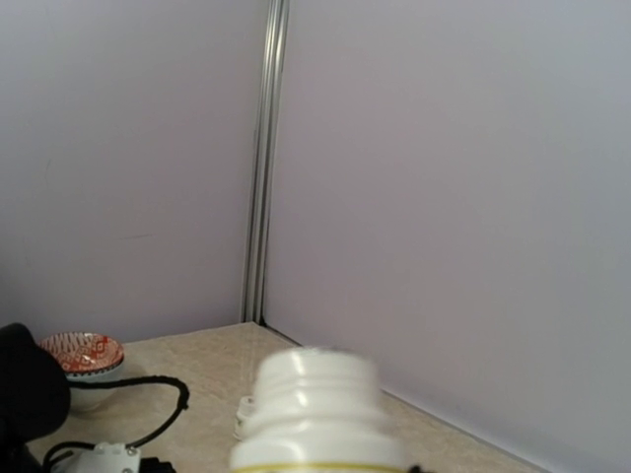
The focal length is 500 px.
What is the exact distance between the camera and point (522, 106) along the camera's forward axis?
1.996 feet

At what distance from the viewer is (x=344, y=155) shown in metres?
0.85

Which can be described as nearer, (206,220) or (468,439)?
(468,439)

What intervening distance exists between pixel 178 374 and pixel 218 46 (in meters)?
0.58

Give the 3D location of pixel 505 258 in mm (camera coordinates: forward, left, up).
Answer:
(637, -256, -29)

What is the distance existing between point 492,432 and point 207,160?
671 mm

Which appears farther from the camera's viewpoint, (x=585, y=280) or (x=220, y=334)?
(x=220, y=334)

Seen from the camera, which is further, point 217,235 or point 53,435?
point 217,235

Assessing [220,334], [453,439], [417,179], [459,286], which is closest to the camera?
[453,439]

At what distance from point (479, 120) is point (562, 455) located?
457 mm

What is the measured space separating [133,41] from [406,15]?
44.7cm

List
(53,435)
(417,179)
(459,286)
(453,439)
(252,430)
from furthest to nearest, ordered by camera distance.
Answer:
(417,179)
(459,286)
(453,439)
(53,435)
(252,430)

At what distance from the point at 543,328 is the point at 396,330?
0.24 metres

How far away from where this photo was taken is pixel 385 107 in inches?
30.74

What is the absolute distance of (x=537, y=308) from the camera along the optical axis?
1.983 ft

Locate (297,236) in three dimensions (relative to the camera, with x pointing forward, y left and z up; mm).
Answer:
(954, 25, 2)

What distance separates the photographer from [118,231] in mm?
836

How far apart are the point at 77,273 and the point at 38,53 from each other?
1.179ft

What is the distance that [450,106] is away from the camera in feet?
2.27

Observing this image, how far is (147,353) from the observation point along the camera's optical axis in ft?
2.63

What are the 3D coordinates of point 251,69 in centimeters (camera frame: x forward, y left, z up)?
(95.3, 11.5, 32.8)

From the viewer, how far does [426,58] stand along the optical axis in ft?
2.35

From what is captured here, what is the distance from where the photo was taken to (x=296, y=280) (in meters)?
0.96
